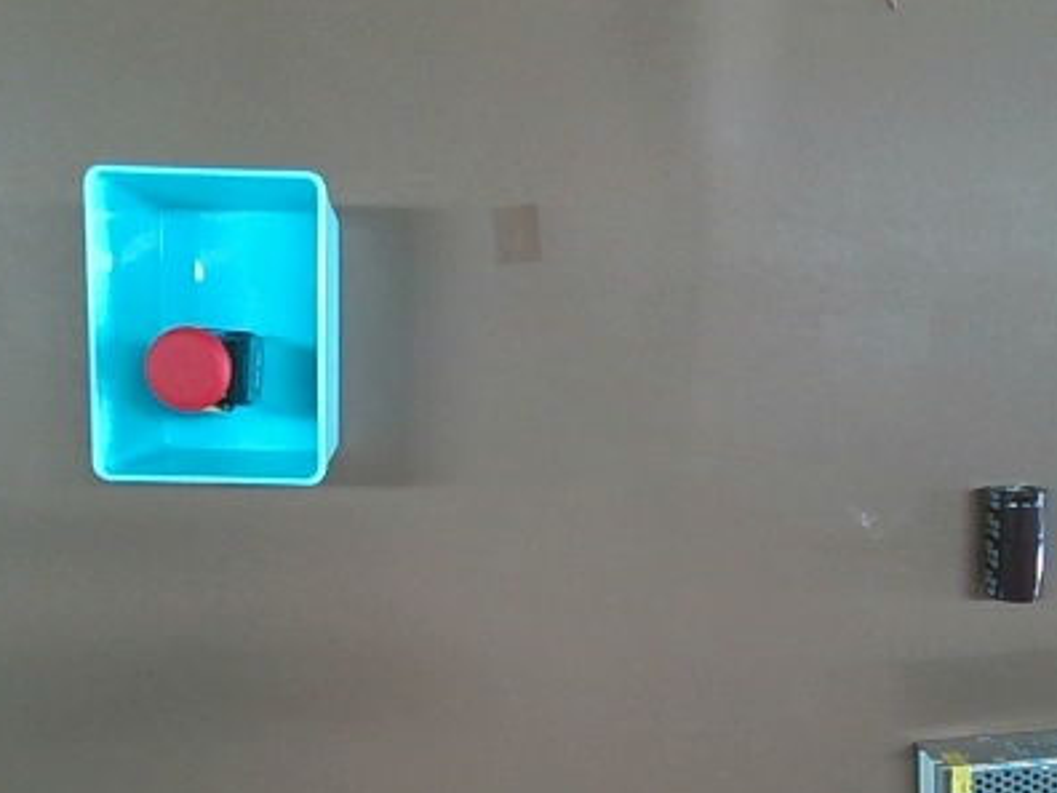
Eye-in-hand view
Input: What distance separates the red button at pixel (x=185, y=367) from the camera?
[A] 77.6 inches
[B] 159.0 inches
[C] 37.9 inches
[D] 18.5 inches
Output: [D] 18.5 inches
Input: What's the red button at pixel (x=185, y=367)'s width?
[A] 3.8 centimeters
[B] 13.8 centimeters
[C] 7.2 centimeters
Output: [A] 3.8 centimeters
